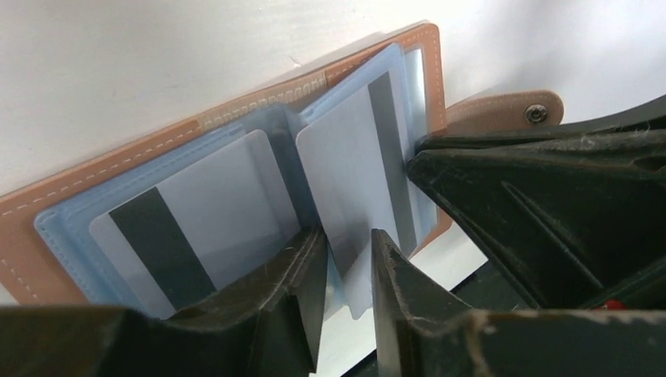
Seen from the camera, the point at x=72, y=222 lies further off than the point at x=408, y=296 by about 0.021 m.
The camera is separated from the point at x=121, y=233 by 0.110 m.
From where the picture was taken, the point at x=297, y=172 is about 0.138 m away.
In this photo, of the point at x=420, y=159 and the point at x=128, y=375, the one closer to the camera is the point at x=128, y=375.
